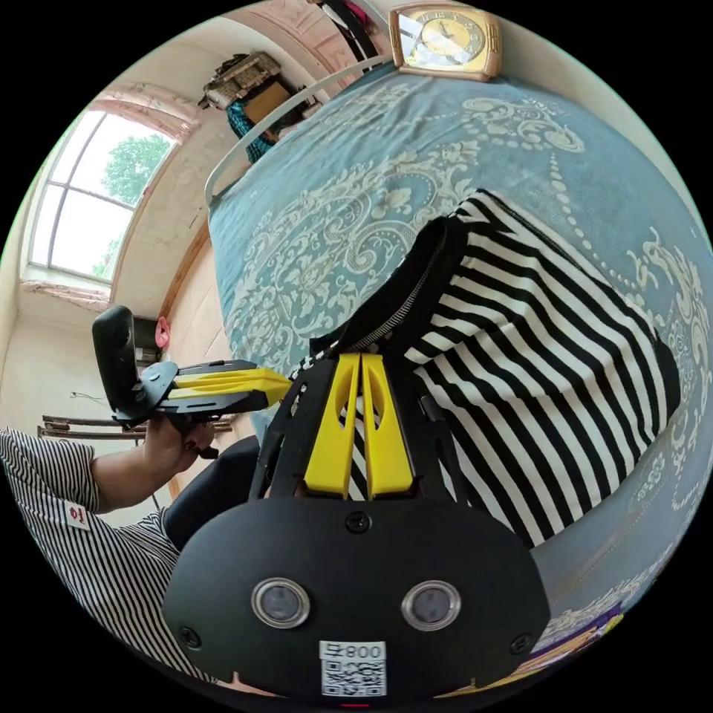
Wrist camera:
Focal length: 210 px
Q: Which has more distance from the camera: the spot at pixel column 279, row 535 or the spot at pixel column 398, row 443? Reply in plain English.
A: For the spot at pixel column 398, row 443 versus the spot at pixel column 279, row 535, the deeper object is the spot at pixel column 398, row 443.
Q: Determine the additional camera distance of the spot at pixel column 327, row 448 over the spot at pixel column 271, row 532. (Unit: centimetres) No need to be exact. Reply in plain English.
A: The offset in depth of the spot at pixel column 327, row 448 relative to the spot at pixel column 271, row 532 is 3 cm.
Q: Find the distance between the spot at pixel column 391, row 479 and the camera. (Unit: centimetres) No need to be exact. Reply in plain English.
A: The camera sees the spot at pixel column 391, row 479 at a depth of 6 cm.
Q: what depth is the spot at pixel column 314, row 478 at
(Unit: centimetres) No need to be exact. Reply in plain English.
A: The spot at pixel column 314, row 478 appears at a camera distance of 6 cm.
